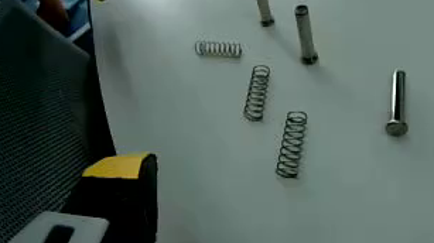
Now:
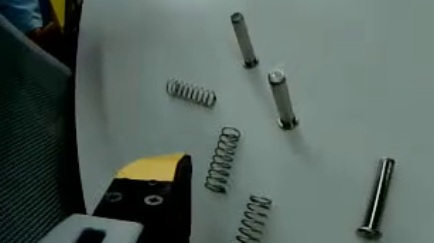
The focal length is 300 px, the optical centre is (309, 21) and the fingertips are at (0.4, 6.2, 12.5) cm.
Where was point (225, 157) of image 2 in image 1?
[258, 93]
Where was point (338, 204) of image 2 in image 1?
[364, 112]
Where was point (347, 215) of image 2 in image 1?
[373, 118]
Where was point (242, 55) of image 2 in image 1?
[260, 15]
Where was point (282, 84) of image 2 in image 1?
[305, 16]
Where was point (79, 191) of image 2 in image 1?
[110, 147]
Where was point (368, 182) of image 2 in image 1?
[386, 92]
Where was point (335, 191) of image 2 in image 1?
[359, 102]
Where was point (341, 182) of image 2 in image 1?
[363, 96]
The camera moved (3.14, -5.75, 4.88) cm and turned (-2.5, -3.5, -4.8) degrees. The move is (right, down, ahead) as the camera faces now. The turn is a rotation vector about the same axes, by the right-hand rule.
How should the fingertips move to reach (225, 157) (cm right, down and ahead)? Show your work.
Same point in image 1: (258, 93)
Lens distortion: too large to triangulate
Depth ≈ 20.9 cm
Right of the camera ≈ -6.5 cm
Down from the camera ≈ 10.6 cm
Offset = (right, down, depth) - fingertips = (-6.5, 10.6, 20.9) - (0.4, 6.2, 12.5) = (-6.9, 4.4, 8.4) cm
Would the fingertips close on that exact spot? no
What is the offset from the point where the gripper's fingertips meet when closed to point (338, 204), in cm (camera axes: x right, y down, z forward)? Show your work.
Same point in image 1: (364, 112)
Lens distortion: too large to triangulate
Depth ≈ 17.5 cm
Right of the camera ≈ 1.9 cm
Down from the camera ≈ 12.4 cm
Offset = (right, down, depth) - fingertips = (1.9, 12.4, 17.5) - (0.4, 6.2, 12.5) = (1.5, 6.2, 5.0) cm
Would the fingertips close on that exact spot? no
